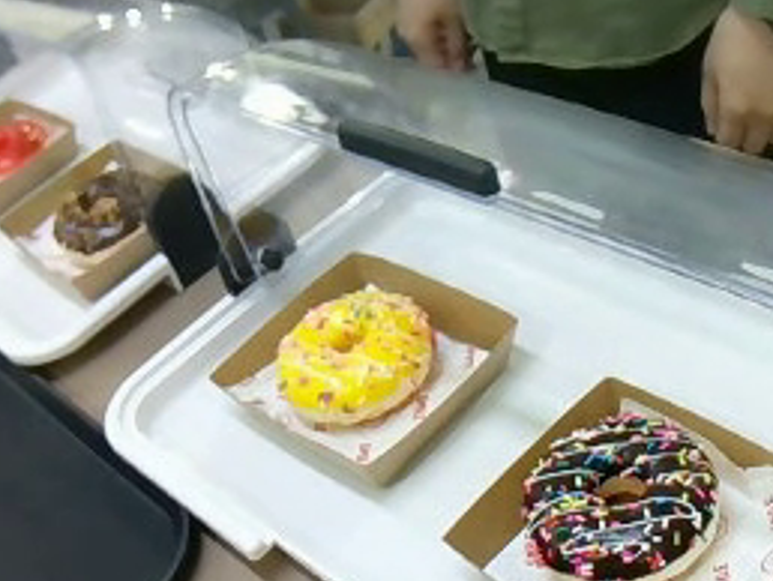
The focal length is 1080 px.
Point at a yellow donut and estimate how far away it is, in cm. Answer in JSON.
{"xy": [355, 357], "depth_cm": 61.1}
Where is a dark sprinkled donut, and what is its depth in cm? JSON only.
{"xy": [618, 501], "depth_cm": 50.2}
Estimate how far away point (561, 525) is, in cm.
50.1
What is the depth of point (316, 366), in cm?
61.7
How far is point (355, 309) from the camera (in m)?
0.643
